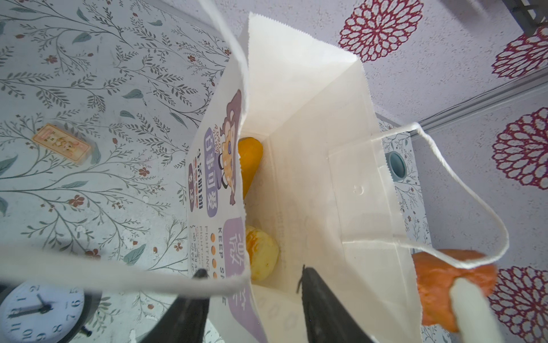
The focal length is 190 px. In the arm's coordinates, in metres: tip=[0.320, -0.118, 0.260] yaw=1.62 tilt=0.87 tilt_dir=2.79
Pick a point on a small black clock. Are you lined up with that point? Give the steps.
Small black clock: at (44, 312)
Where the gripper would land if it went straight down: (241, 273)
Offset right in the image ≈ -0.154 m
Offset up in the image ≈ -0.054 m
Image right, in the arm's axes = (cos(yaw), sin(yaw)) = (cos(1.62), sin(1.62)) = (-0.049, 0.999)
Image up, in the arm's axes = (-sin(yaw), cos(yaw)) = (-0.999, -0.049)
Move = offset right × image right + offset up × image up = -0.154 × (-0.049, 0.999) + (-0.054) × (-0.999, -0.049) = (0.061, -0.151) m
New position = tip + move = (0.320, -0.118) + (0.061, -0.151) = (0.381, -0.269) m
Distance to move = √(0.061² + (-0.151)²) = 0.163 m
Lined up (within 0.02 m)? 0.163 ≥ 0.02, so no
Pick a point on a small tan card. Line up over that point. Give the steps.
Small tan card: at (50, 137)
Where the gripper would land if it went straight down: (241, 273)
Offset right in the image ≈ -0.202 m
Offset up in the image ≈ 0.145 m
Image right, in the arm's axes = (cos(yaw), sin(yaw)) = (cos(1.62), sin(1.62)) = (-0.049, 0.999)
Image up, in the arm's axes = (-sin(yaw), cos(yaw)) = (-0.999, -0.049)
Move = offset right × image right + offset up × image up = -0.202 × (-0.049, 0.999) + 0.145 × (-0.999, -0.049) = (-0.135, -0.209) m
New position = tip + move = (0.320, -0.118) + (-0.135, -0.209) = (0.185, -0.327) m
Distance to move = √((-0.135)² + (-0.209)²) = 0.249 m
Lined up before moving (within 0.02 m)? 0.249 ≥ 0.02, so no
